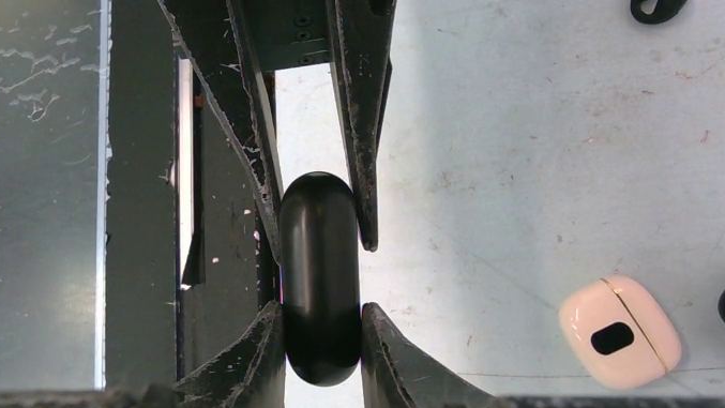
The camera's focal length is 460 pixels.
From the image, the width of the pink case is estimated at 4.5 cm.
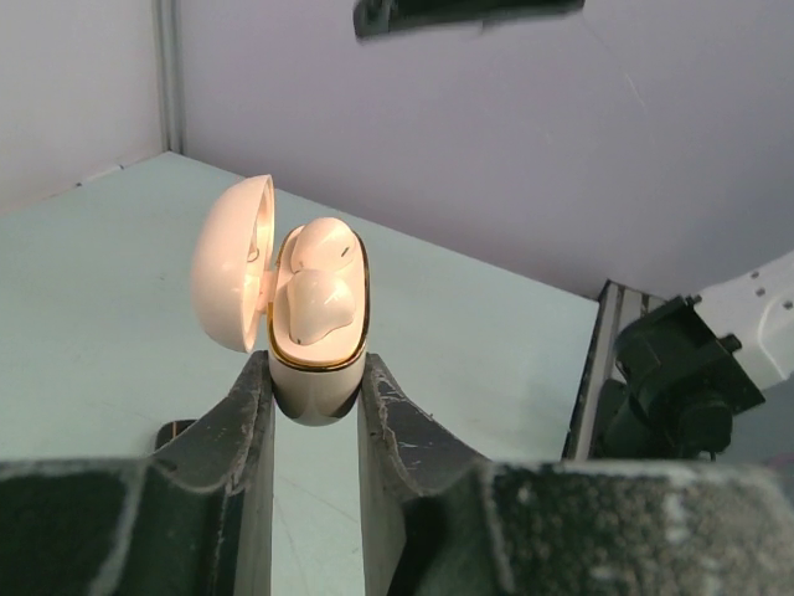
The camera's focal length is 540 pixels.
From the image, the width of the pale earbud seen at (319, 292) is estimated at 1.4 cm.
